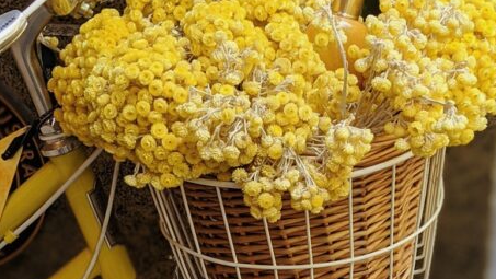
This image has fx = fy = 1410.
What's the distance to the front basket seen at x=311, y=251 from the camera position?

1423 millimetres

